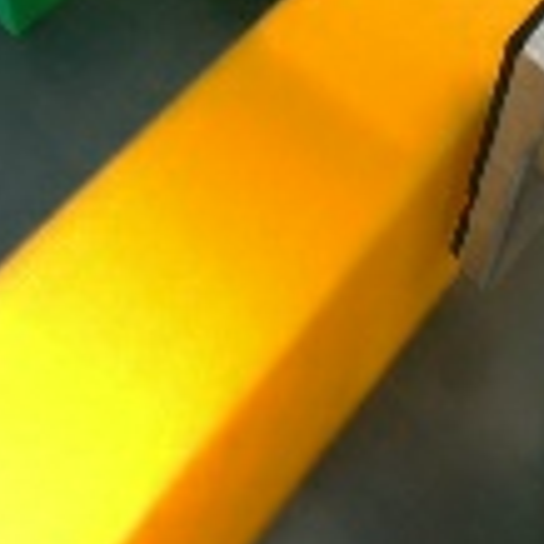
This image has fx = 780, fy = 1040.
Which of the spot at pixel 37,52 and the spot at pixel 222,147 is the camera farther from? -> spot at pixel 37,52
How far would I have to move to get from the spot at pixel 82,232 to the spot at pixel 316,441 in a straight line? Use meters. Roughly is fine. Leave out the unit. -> 0.05
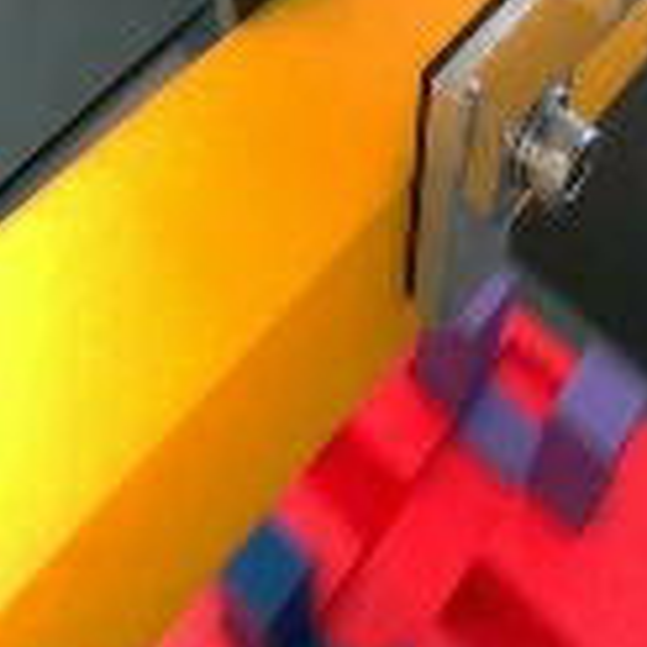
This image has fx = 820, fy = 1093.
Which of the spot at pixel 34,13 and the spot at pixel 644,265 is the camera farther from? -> spot at pixel 34,13
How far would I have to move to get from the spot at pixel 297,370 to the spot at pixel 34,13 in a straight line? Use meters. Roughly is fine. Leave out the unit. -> 0.49
